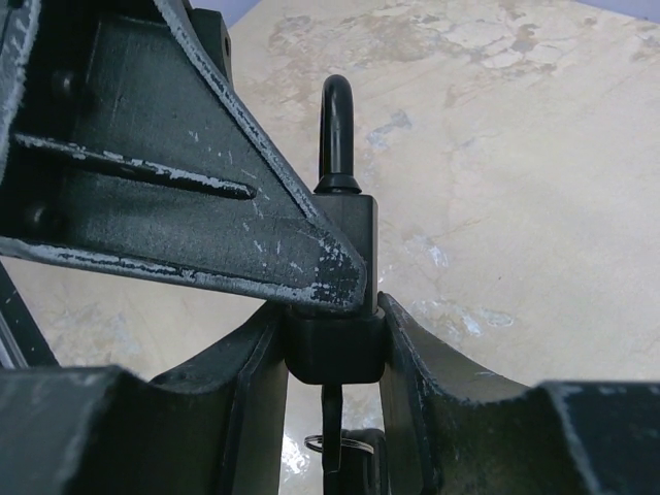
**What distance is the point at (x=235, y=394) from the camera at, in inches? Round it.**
That's 3 inches.

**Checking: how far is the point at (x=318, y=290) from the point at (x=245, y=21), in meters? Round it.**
They're about 0.66 meters apart.

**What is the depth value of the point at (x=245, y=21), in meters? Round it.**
Estimated at 0.62 meters.

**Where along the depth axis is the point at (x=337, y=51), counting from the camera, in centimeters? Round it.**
Maybe 54 centimeters.

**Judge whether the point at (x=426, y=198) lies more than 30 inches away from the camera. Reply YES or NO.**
NO

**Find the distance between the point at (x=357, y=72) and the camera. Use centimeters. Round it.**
About 51 centimeters.

